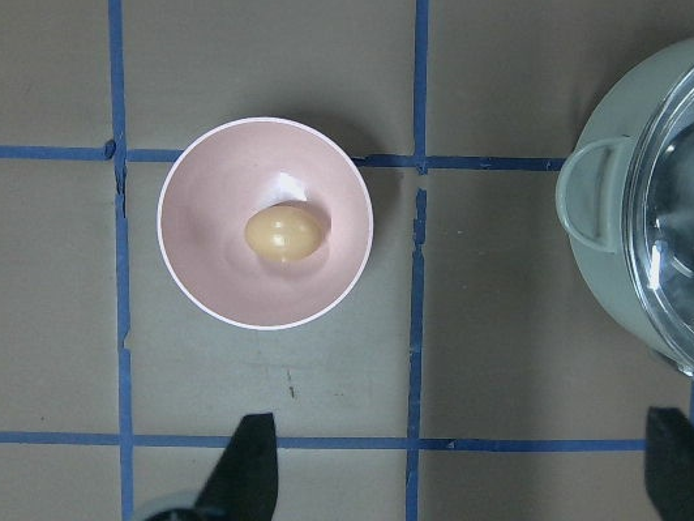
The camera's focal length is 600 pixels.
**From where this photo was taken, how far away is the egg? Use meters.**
Approximately 0.448 m

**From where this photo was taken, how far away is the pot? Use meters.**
Approximately 0.377 m

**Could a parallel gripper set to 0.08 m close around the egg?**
Yes

